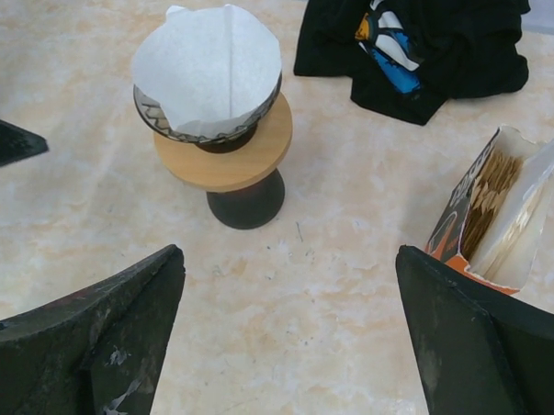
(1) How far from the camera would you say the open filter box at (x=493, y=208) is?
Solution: 13.2 inches.
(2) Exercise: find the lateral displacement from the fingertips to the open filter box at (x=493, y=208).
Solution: It's 6.6 inches to the right.
